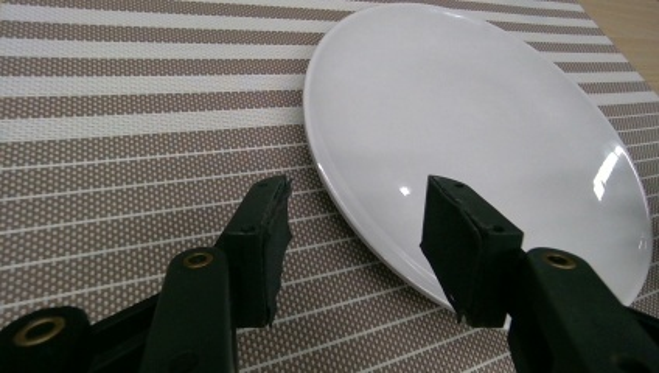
Relative to pixel (126,204), how far back does pixel (639,162) sit?
[A] 11cm [B] 21cm [C] 42cm
Answer: [A]
Relative to pixel (139,277), how far back does pixel (440,114) sit?
[A] 5cm [B] 8cm [C] 11cm [D] 16cm
Answer: [B]
Relative to pixel (331,305), how far back does pixel (359,132) sit?
[A] 2cm [B] 4cm
Answer: [B]
